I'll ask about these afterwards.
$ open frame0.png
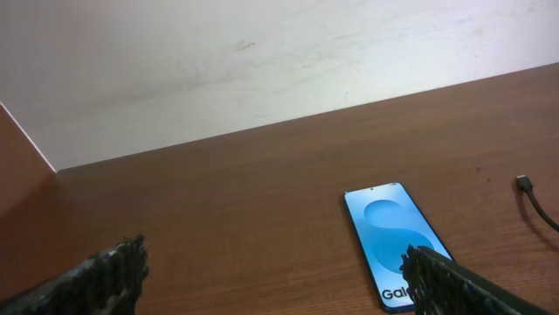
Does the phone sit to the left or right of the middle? Right.
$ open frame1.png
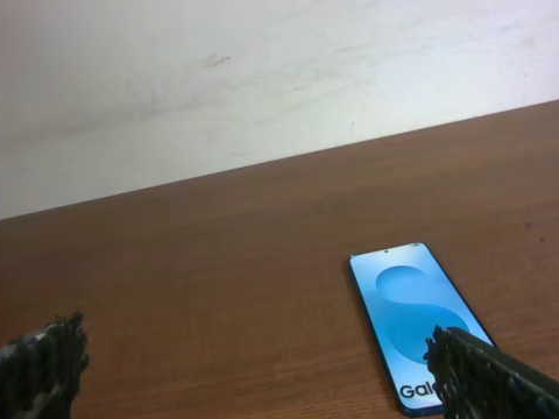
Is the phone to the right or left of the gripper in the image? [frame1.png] Right.
